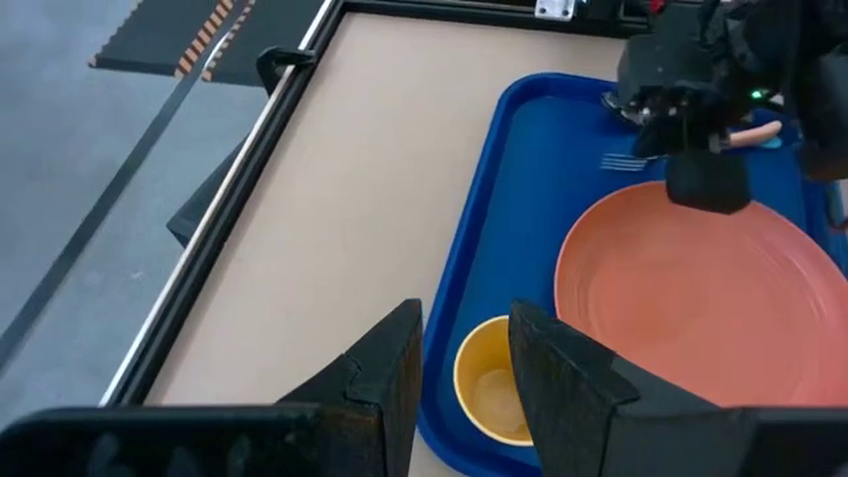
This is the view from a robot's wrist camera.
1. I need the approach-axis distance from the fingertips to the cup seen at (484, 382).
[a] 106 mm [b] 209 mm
b
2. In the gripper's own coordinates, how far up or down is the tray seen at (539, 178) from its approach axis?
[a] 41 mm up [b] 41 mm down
b
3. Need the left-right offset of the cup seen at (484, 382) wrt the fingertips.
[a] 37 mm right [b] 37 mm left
a
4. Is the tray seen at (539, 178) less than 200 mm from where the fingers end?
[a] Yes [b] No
b
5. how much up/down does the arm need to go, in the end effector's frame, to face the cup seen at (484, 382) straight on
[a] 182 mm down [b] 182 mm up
a
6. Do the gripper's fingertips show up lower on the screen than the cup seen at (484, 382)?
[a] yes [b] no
b
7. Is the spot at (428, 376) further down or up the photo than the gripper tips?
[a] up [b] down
b
